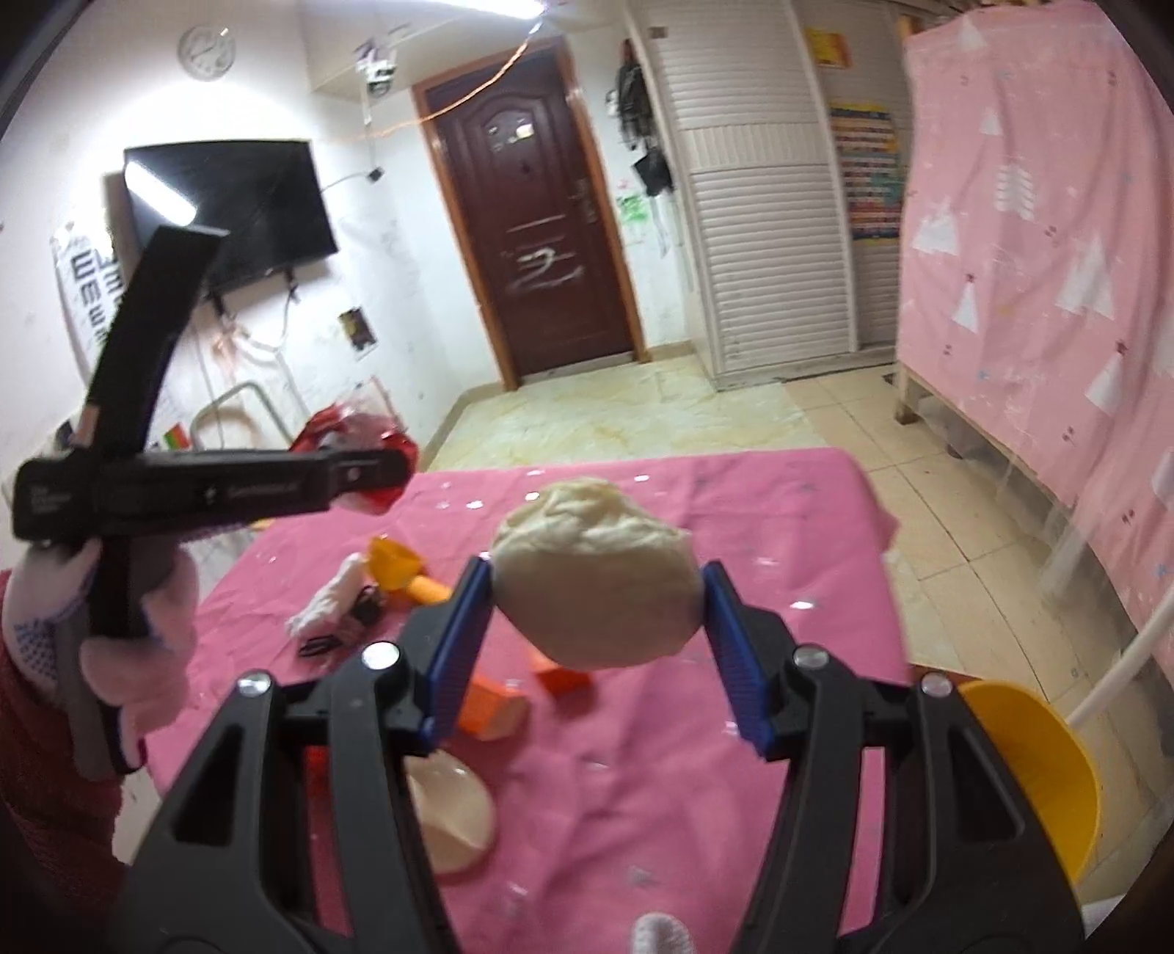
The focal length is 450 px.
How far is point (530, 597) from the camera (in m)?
0.105
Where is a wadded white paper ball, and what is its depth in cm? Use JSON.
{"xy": [594, 580], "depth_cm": 10.3}
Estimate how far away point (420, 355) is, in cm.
229.1
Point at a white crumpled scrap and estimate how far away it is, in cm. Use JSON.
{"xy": [329, 599], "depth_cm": 24.6}
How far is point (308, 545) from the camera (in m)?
0.368
